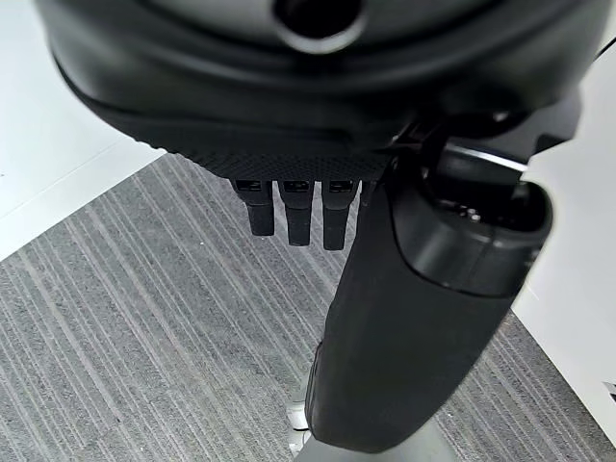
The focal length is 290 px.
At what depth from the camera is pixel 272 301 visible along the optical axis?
0.570m

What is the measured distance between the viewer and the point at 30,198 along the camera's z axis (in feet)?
1.643

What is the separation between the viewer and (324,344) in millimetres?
86

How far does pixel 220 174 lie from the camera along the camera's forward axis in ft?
0.282

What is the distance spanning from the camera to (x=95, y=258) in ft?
1.858

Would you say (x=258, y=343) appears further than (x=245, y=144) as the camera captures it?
Yes

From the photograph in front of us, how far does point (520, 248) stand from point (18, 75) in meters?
0.528

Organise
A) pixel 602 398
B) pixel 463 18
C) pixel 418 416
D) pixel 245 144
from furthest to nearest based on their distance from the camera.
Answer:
1. pixel 602 398
2. pixel 418 416
3. pixel 245 144
4. pixel 463 18

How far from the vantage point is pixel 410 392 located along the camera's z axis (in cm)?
7.7

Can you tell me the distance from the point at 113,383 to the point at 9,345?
212 mm

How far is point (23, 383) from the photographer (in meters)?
0.523

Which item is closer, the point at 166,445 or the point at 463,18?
the point at 463,18

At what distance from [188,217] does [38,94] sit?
27.5 centimetres

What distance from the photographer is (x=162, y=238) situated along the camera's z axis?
0.578 meters

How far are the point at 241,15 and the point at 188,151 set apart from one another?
0.111ft

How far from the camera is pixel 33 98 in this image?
369 mm

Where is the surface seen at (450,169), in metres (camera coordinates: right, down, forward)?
(0.025, -0.014, 0.056)

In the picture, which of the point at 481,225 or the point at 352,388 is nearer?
the point at 481,225

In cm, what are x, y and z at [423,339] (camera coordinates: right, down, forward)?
(2.3, 2.2, 6.6)

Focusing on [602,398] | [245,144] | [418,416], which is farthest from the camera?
[602,398]

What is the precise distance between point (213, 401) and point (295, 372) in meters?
0.159

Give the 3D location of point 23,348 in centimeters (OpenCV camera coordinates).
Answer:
(-55.7, 20.0, 53.3)

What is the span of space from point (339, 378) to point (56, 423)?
0.715 metres
